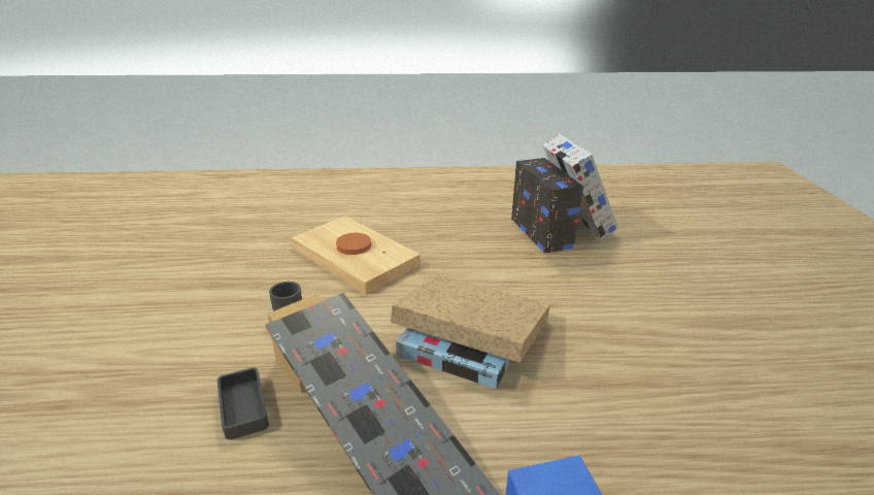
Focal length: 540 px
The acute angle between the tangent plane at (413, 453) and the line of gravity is 74°.
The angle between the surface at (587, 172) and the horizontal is 90°.
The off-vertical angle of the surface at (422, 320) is 14°.
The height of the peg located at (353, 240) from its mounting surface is 0.7 centimetres.
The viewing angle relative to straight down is 60°.
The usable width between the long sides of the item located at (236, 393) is 3.1 centimetres.
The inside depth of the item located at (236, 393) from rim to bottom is 1.1 centimetres.
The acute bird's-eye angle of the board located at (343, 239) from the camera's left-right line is 44°.
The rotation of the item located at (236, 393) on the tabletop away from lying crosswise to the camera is 67°.
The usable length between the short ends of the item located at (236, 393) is 6.2 centimetres.
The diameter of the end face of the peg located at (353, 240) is 4.5 centimetres.
